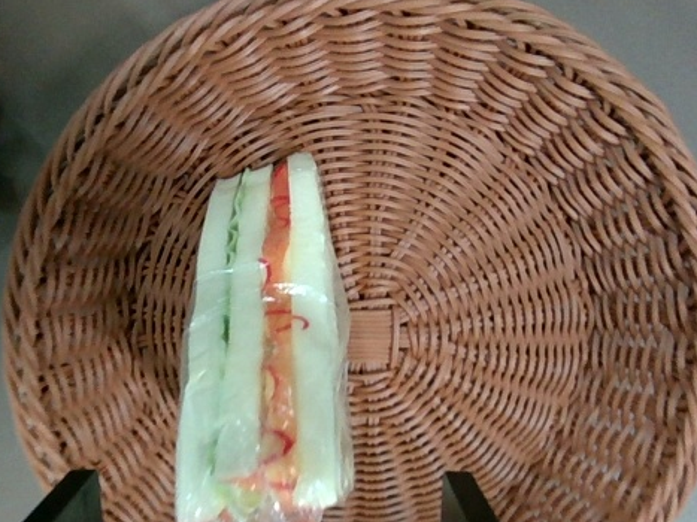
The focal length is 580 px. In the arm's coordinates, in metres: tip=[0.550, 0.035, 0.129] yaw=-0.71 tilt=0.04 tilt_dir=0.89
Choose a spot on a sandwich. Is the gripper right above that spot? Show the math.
Sandwich: at (263, 361)
Where the gripper would land: (276, 478)
Gap right in the image ≈ -0.005 m
Gap up in the image ≈ 0.027 m
Image right, in the arm's axes = (cos(yaw), sin(yaw)) = (cos(-0.71), sin(-0.71)) = (0.758, -0.652)
Image up, in the arm's axes = (-sin(yaw), cos(yaw)) = (0.652, 0.758)
Move = gap right * image right + gap up * image up = -0.005 * (0.758, -0.652) + 0.027 * (0.652, 0.758) = (0.014, 0.024) m
Goal = tip + move = (0.550, 0.035) + (0.014, 0.024) = (0.564, 0.059) m
Distance to move = sqrt(0.014^2 + 0.024^2) = 0.028 m
Lined up (within 0.02 m)? 0.028 >= 0.02, so no
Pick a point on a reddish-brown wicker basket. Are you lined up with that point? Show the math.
Reddish-brown wicker basket: at (538, 272)
Where the gripper would land: (276, 478)
Gap right in the image ≈ 0.113 m
Gap up in the image ≈ 0.047 m
Image right, in the arm's axes = (cos(yaw), sin(yaw)) = (cos(-0.71), sin(-0.71)) = (0.758, -0.652)
Image up, in the arm's axes = (-sin(yaw), cos(yaw)) = (0.652, 0.758)
Move = gap right * image right + gap up * image up = 0.113 * (0.758, -0.652) + 0.047 * (0.652, 0.758) = (0.116, -0.038) m
Goal = tip + move = (0.550, 0.035) + (0.116, -0.038) = (0.666, -0.003) m
Distance to move = sqrt(0.116^2 + (-0.038)^2) = 0.122 m
Lined up (within 0.02 m)? 0.122 >= 0.02, so no
